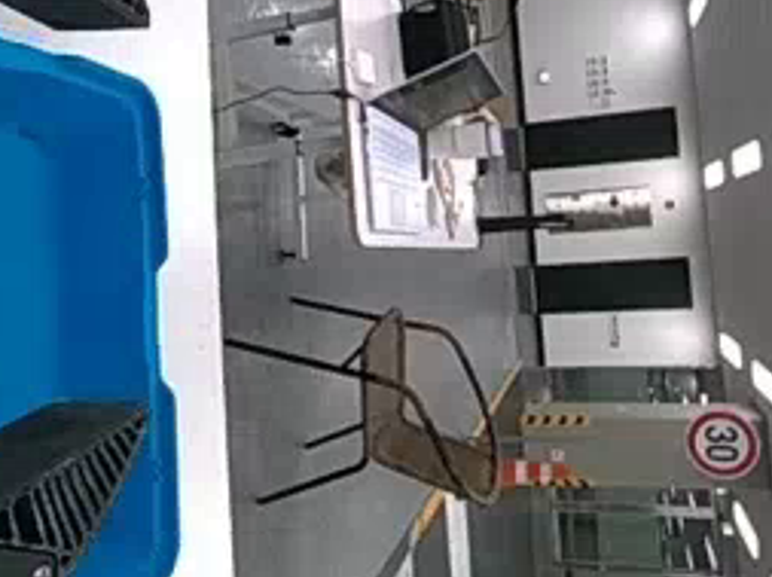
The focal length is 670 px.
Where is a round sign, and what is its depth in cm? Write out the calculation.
Pixel: (724, 447)
Edges: (688, 445), (758, 445)
Size in the image = 758 − 688 = 70 px
Actual size ≈ 44.6 cm
Distance from the camera = focal length × actual size / size in the image = 670 × 44.6 / 70 = 426.9 cm
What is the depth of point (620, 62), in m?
8.318
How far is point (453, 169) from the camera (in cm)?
188.6
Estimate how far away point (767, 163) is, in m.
6.006
